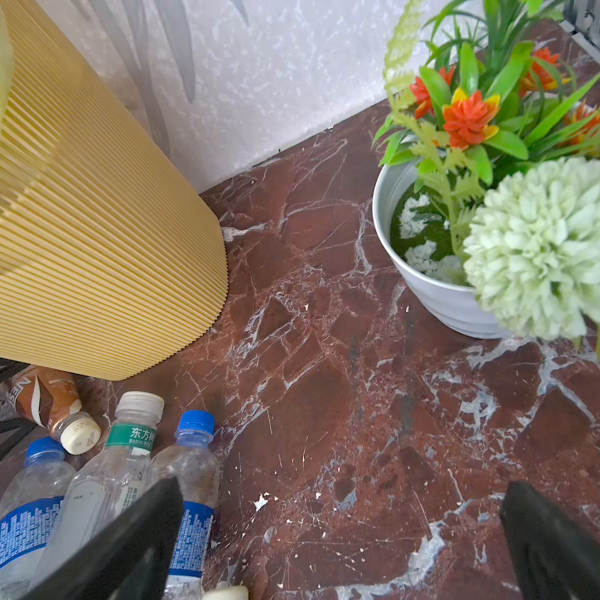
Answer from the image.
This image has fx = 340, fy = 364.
Prompt: Is the TCP nearer the blue-capped bottle at pixel (x=28, y=507) or the white-capped bottle at pixel (x=108, y=484)?
Response: the white-capped bottle

Prompt: If the gripper moves 0.045 m in the direction it points, is it still short of the white flowerpot at pixel (x=448, y=301), or not? Yes or no?
Response: yes

Prompt: What up/down adjustment of the end effector, in its own frame, centers it on the white flowerpot at pixel (x=448, y=301) (m)?
Response: up 0.005 m

Prompt: The white flowerpot at pixel (x=448, y=301), relative to the gripper: left side or right side?
Response: right

